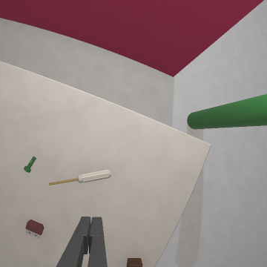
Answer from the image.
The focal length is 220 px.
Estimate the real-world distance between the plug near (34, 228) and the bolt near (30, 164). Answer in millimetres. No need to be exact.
Somewhere around 129 mm.

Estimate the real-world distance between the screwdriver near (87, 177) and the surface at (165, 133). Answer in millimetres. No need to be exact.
Somewhere around 166 mm.

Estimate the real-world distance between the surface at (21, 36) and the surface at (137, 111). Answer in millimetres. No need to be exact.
Somewhere around 766 mm.

